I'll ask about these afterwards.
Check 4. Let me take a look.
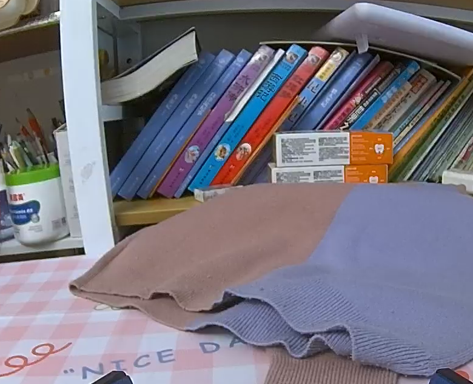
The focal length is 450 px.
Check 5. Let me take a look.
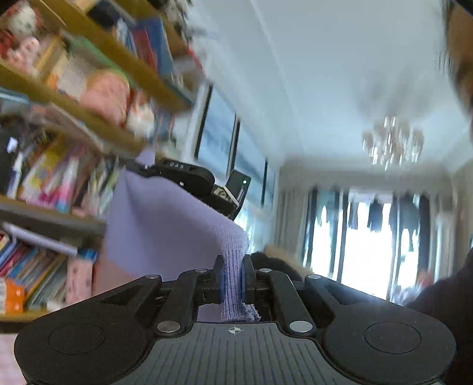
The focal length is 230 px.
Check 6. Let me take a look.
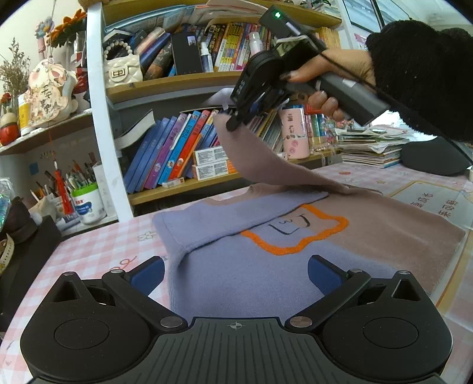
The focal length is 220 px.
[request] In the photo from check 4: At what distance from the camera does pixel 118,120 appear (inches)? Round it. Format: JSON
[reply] {"value_in": 24}
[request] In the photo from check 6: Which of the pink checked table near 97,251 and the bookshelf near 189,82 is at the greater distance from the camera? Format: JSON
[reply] {"value": "bookshelf"}
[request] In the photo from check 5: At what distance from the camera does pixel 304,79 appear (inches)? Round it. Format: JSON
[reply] {"value_in": 73}
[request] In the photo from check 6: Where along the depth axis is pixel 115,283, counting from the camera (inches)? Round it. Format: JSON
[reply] {"value_in": 3}
